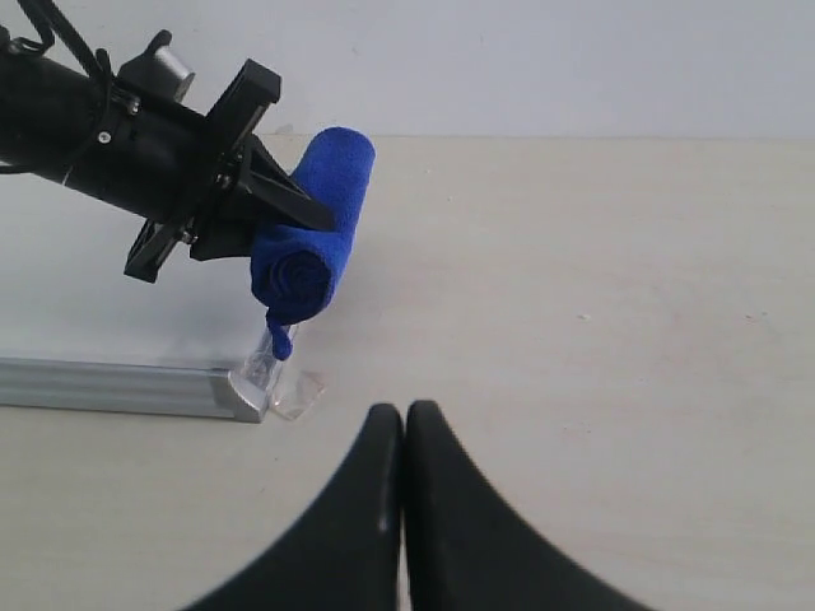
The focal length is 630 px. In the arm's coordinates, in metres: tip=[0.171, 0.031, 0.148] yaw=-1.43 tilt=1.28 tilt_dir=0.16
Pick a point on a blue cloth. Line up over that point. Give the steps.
Blue cloth: pixel (298, 264)
Where the gripper would land: below the picture
Error right in the picture: about -0.058 m
Error up in the picture: about 0.192 m
Picture right, in the arm's axes = (cos(yaw), sin(yaw)) = (cos(-1.43), sin(-1.43)) = (0.140, -0.990)
Picture up, in the arm's axes = (-sin(yaw), cos(yaw)) = (0.990, 0.140)
Move = error right * picture right + error up * picture up = -0.058 * (0.140, -0.990) + 0.192 * (0.990, 0.140) = (0.182, 0.084) m
Goal = tip + move = (0.171, 0.031) + (0.182, 0.084) = (0.353, 0.115) m
Distance to move = sqrt(0.182^2 + 0.084^2) = 0.200 m
Lined up to begin with (within 0.02 m)? 0.200 >= 0.02, so no
